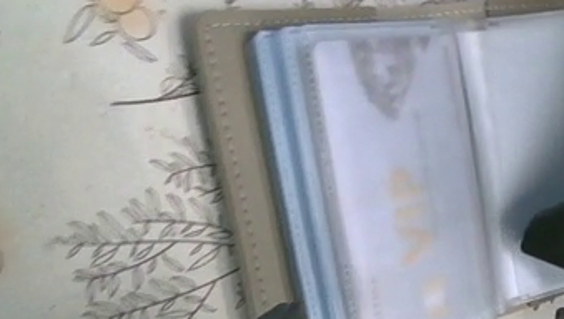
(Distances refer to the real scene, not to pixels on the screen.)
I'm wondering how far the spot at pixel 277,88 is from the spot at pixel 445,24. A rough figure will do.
Around 65 millimetres.

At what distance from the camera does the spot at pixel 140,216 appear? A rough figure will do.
I'd estimate 175 millimetres.

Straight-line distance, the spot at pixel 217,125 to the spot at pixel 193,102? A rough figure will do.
8 millimetres

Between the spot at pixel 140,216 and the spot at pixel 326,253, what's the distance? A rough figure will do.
Looks like 46 millimetres.

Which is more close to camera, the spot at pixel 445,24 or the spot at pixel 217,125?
The spot at pixel 217,125 is in front.

